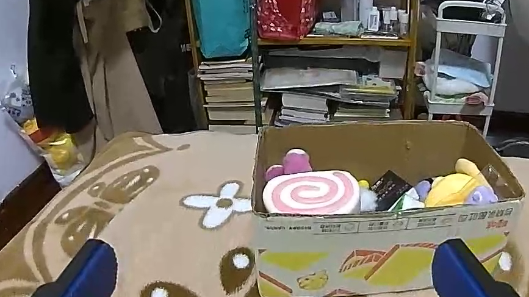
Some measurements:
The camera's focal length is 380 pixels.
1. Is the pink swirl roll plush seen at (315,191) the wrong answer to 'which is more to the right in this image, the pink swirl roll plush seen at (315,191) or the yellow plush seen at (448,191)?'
yes
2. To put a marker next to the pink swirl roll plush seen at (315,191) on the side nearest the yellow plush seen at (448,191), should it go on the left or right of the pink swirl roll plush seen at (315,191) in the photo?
right
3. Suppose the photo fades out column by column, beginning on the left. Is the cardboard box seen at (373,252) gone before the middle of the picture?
no
